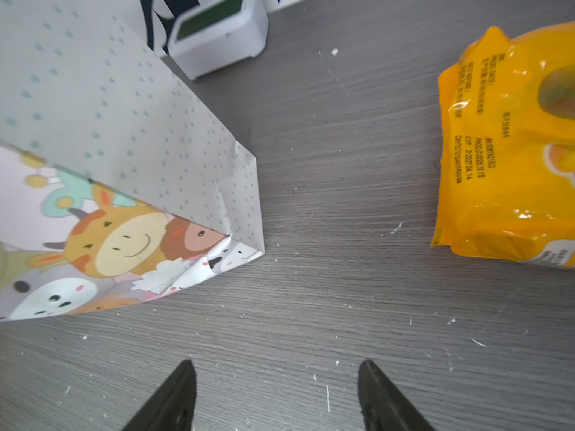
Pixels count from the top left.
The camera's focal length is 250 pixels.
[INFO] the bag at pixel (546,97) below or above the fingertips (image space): above
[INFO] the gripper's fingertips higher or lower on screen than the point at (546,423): higher
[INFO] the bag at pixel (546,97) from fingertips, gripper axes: right: 156 mm, up: 84 mm, forward: 97 mm
